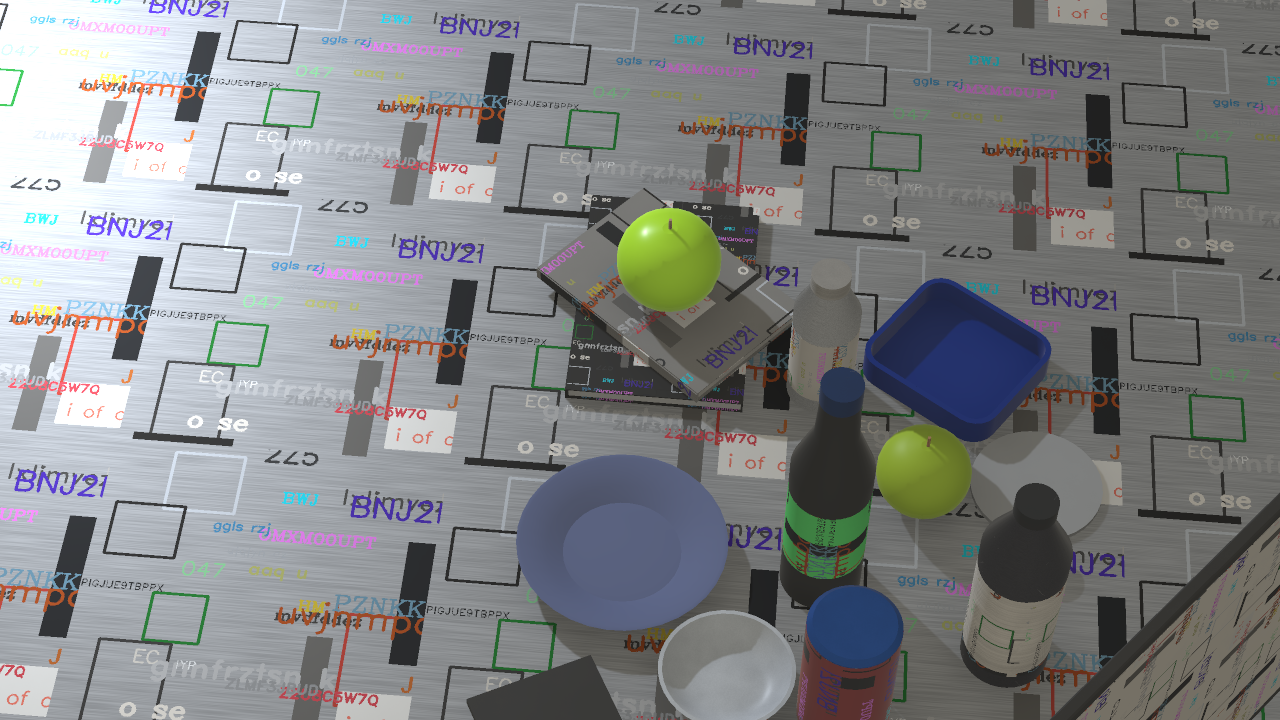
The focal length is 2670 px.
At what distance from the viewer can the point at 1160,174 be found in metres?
2.218

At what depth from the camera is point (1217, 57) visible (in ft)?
7.555

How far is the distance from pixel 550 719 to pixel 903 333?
0.446m

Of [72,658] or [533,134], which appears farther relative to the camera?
[533,134]

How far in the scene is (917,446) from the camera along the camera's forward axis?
77.26 inches

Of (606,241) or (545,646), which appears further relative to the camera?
(606,241)

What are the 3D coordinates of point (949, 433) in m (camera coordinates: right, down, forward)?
(0.230, 0.055, 1.980)

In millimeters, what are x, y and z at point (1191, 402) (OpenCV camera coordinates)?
(428, 33, 2072)

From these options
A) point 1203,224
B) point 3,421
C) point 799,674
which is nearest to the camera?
point 799,674

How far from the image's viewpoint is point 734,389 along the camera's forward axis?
81.13 inches

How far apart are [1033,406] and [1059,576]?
0.279 metres

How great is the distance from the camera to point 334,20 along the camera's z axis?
231.7 centimetres

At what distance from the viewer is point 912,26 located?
232.1 centimetres

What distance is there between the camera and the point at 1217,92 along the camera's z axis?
227.7 centimetres

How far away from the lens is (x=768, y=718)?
74.57 inches

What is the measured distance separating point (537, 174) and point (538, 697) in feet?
1.653

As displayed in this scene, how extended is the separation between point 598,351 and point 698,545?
196mm
